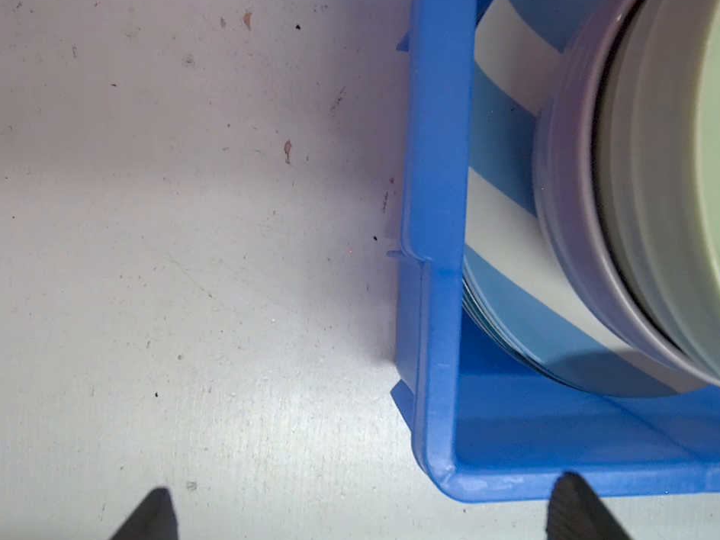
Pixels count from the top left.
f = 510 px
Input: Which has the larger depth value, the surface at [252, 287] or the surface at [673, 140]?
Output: the surface at [252, 287]
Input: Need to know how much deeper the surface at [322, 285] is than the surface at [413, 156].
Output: 94 mm
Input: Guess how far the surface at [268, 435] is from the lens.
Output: 269 mm
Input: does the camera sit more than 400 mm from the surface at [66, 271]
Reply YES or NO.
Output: NO
